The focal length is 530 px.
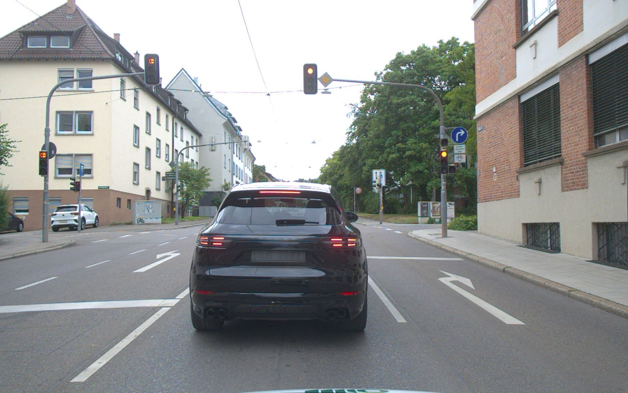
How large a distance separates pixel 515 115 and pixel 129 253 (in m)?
12.5

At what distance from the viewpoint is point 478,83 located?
19.8 metres

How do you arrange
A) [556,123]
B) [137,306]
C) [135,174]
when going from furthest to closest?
[135,174]
[556,123]
[137,306]

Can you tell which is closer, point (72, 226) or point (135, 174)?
point (72, 226)

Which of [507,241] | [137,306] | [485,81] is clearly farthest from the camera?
[485,81]

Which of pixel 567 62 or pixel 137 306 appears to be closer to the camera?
pixel 137 306

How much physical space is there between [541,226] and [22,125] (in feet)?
115

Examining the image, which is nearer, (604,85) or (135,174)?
(604,85)

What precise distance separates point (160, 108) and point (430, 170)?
25653 millimetres

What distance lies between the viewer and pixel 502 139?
57.9 ft

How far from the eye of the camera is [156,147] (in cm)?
4825

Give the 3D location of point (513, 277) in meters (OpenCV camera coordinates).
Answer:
(3.89, 1.60, 10.56)

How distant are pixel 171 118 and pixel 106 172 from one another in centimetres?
1808

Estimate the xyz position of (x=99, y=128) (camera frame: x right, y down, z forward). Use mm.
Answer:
(-15404, -4302, 37008)

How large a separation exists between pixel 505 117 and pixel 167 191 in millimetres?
40569

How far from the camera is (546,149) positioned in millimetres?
14731

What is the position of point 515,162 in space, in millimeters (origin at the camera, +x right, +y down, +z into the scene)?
(6157, -914, 16537)

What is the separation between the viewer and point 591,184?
12.2m

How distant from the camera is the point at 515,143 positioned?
16565 millimetres

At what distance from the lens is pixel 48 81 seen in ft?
122

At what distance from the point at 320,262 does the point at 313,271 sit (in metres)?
0.28

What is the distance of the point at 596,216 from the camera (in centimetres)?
1195

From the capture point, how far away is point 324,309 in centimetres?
531
